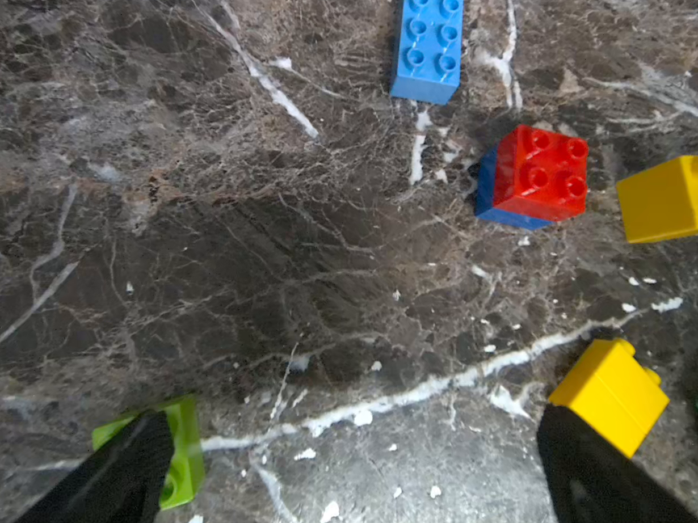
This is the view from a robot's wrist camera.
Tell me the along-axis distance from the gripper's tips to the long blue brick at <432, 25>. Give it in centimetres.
15.1
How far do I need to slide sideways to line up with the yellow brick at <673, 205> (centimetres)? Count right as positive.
+15.0
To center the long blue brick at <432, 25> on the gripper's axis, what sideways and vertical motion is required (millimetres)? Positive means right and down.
+43, -78
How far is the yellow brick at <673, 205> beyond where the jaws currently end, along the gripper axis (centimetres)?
9.5
